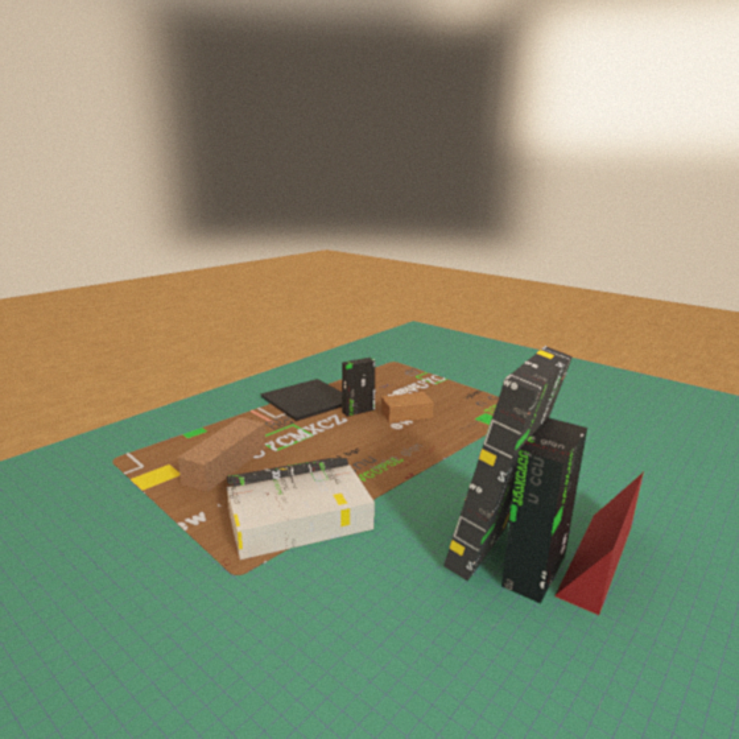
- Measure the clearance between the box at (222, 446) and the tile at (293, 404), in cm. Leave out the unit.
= 7.8
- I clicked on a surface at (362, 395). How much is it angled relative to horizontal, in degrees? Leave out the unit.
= 90
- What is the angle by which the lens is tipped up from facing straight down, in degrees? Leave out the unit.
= 69
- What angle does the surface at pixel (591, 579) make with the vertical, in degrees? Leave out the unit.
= 0
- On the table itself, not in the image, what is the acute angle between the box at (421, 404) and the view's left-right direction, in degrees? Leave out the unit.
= 17
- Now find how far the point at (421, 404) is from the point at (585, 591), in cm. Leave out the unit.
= 35.0
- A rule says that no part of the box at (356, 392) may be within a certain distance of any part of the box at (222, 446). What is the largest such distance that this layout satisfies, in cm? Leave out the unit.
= 13.1
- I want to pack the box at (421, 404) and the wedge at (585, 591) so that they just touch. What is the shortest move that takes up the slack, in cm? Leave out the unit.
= 25.8
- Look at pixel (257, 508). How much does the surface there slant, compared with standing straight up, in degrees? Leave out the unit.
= 90
